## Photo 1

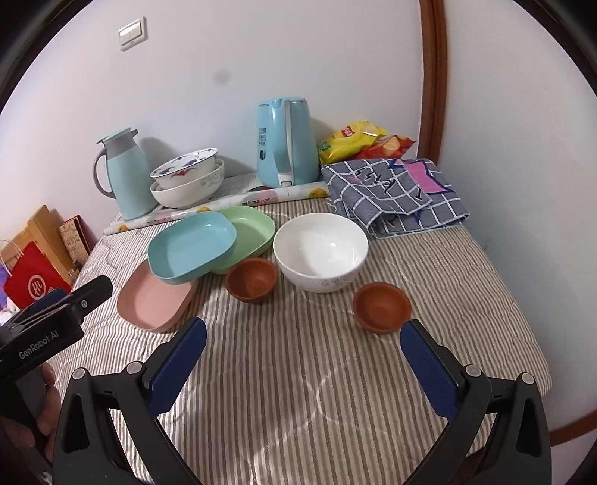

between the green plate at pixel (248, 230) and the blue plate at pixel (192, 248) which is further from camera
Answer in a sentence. Of the green plate at pixel (248, 230) and the blue plate at pixel (192, 248), the camera is farther from the green plate.
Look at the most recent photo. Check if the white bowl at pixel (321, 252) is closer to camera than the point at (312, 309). No.
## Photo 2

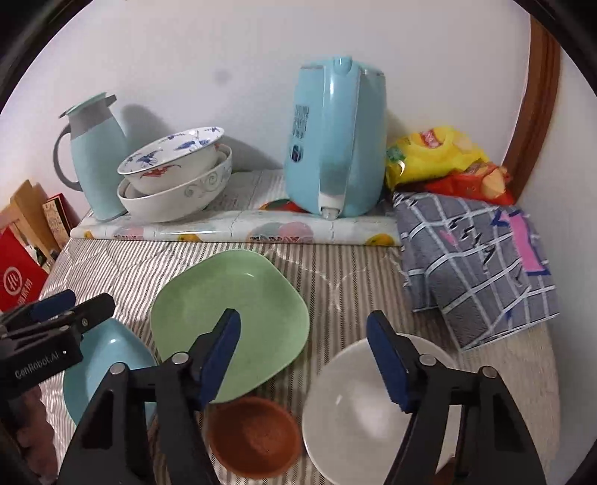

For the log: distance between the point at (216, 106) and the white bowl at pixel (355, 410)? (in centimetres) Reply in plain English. Straight-line distance, the point at (216, 106) to the white bowl at pixel (355, 410): 46.1 cm.
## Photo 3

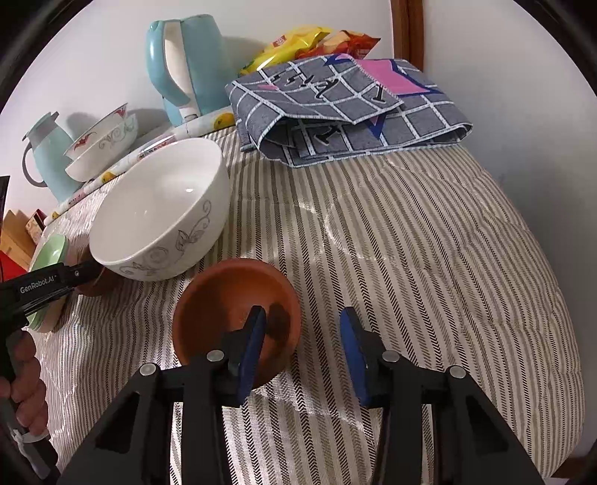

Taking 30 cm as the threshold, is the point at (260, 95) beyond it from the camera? No.
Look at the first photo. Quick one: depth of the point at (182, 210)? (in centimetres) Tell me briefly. The point at (182, 210) sits 46.2 cm from the camera.
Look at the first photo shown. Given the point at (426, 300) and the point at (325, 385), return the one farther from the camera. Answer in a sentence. From the camera's viewpoint, the farther of the point at (426, 300) and the point at (325, 385) is the point at (426, 300).
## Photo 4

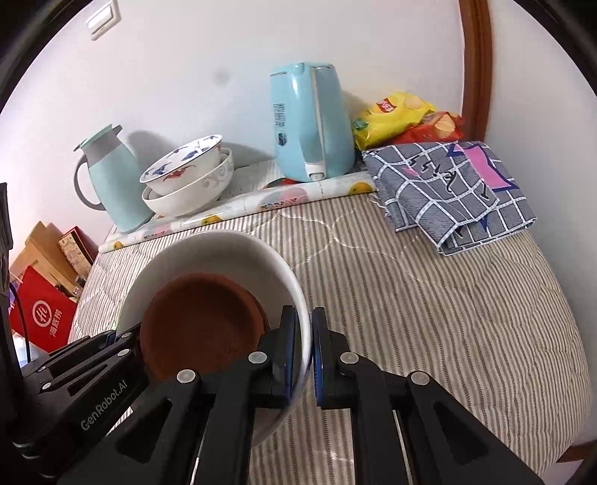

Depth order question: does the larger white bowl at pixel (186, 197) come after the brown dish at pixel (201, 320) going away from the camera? Yes.
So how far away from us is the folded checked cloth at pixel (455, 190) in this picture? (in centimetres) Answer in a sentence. The folded checked cloth at pixel (455, 190) appears at a camera distance of 27.8 cm.
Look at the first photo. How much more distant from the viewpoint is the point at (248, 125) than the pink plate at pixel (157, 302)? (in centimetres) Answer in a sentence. The depth gap between the pink plate at pixel (157, 302) and the farther point at (248, 125) is 22.1 cm.
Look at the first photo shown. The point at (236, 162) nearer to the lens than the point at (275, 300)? No.
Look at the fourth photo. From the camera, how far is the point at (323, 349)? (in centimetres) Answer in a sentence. The image puts the point at (323, 349) at a depth of 8.3 cm.
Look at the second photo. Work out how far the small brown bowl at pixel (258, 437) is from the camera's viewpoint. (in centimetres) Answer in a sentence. The camera's distance to the small brown bowl at pixel (258, 437) comes out to 14.5 cm.
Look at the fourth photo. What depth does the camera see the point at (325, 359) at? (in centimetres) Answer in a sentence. The z-distance from the camera to the point at (325, 359) is 7.8 cm.
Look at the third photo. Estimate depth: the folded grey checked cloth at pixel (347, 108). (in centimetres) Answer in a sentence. Along the camera's viewing axis, the folded grey checked cloth at pixel (347, 108) is 20.9 cm out.
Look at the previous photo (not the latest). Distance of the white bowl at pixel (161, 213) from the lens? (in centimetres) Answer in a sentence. The distance between the lens and the white bowl at pixel (161, 213) is 17.6 cm.
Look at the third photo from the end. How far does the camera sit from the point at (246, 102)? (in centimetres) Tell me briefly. The point at (246, 102) is at a depth of 32.1 cm.
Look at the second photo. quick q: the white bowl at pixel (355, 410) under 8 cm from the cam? No.
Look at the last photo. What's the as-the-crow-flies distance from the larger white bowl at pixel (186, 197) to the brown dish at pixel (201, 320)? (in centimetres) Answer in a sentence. A string stretched from the larger white bowl at pixel (186, 197) to the brown dish at pixel (201, 320) would measure 27.7 cm.
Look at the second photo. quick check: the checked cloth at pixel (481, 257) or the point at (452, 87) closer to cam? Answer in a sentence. Of the point at (452, 87) and the checked cloth at pixel (481, 257), the one nearer the lens is the checked cloth at pixel (481, 257).
